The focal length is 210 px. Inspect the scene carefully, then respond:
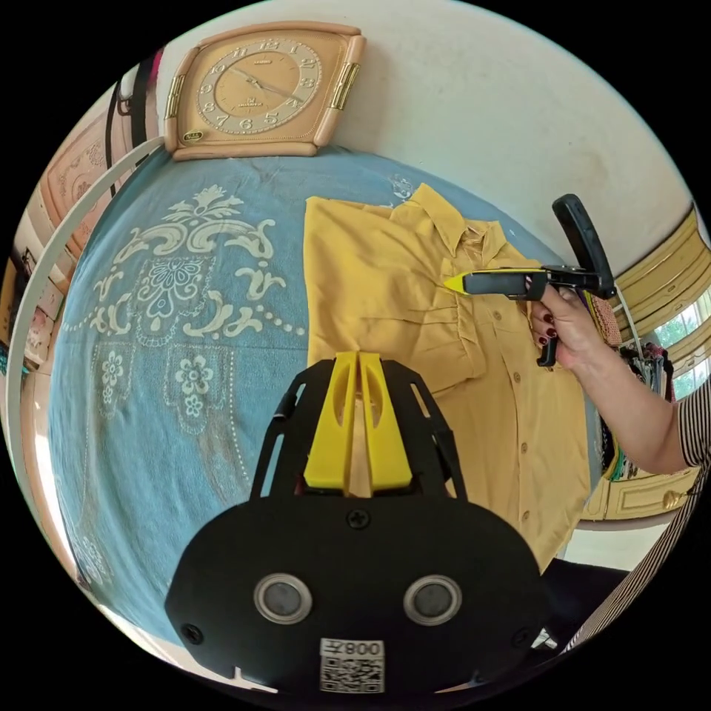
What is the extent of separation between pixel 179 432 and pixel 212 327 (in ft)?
0.31

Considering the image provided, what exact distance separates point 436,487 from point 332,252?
21.8 cm

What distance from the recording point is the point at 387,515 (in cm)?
4.7

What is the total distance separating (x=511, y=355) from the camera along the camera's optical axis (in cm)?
25.0

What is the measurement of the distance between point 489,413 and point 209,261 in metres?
0.36

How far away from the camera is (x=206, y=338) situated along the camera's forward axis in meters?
0.15

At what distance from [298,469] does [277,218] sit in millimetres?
273

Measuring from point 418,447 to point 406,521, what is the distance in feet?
0.10

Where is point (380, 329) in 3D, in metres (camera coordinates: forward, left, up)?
(0.187, -0.020, 0.029)

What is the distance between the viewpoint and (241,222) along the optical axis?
197mm

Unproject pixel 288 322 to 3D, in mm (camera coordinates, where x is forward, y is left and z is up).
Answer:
(180, 63, 35)

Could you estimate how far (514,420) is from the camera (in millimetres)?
221

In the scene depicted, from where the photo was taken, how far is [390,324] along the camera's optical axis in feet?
0.63

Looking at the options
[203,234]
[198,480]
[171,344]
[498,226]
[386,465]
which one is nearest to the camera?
[386,465]

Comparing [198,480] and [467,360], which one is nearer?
[198,480]

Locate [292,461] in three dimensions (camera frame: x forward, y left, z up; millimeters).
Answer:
(66, 23, -35)

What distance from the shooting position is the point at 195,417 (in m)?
0.13

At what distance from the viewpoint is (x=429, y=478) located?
0.199ft

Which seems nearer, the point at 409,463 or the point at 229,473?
the point at 409,463

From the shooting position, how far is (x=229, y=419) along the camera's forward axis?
14.2cm

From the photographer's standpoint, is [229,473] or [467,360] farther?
[467,360]

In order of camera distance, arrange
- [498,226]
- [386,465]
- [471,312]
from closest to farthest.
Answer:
[386,465]
[471,312]
[498,226]

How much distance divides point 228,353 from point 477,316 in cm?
29.5
